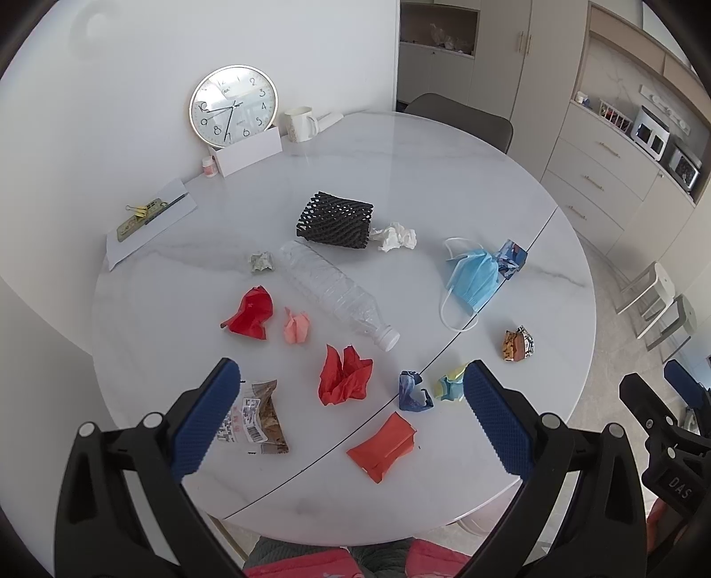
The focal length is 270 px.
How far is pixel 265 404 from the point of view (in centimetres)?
32.9

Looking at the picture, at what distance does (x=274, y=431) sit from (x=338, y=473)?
0.099m

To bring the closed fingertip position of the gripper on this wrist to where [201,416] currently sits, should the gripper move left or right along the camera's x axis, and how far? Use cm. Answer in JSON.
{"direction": "left", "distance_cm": 5.0}

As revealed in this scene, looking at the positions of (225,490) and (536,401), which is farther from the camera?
(536,401)

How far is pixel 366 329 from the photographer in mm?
360

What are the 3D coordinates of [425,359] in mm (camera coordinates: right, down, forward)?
(108, 98, 373)

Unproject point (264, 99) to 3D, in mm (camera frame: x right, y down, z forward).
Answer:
(-246, -544, 617)

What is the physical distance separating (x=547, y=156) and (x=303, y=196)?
1946mm

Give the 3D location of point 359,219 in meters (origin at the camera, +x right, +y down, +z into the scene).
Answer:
(0.017, -0.123, 0.467)

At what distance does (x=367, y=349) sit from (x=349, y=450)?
145 mm

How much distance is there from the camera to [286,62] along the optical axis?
60.8 cm

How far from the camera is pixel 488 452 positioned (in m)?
0.289

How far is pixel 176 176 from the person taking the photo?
0.644 m

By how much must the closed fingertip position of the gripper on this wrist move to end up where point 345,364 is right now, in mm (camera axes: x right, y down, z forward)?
(-6, 62, 218)

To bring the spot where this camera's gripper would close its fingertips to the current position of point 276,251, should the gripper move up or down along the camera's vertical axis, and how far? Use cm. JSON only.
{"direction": "up", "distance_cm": 10.7}

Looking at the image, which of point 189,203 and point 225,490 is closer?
point 225,490

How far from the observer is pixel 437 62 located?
1.613 metres

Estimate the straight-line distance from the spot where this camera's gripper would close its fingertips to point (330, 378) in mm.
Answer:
202

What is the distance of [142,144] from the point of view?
499mm

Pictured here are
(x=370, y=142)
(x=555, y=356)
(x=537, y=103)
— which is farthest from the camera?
(x=537, y=103)

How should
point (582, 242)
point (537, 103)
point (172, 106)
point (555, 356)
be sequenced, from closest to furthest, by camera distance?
point (555, 356)
point (172, 106)
point (537, 103)
point (582, 242)

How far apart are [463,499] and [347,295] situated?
324mm

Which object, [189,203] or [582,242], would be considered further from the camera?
[582,242]

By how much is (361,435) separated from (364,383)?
71mm

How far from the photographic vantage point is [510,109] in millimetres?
1448

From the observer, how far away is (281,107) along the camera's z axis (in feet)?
2.361

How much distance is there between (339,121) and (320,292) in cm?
77.1
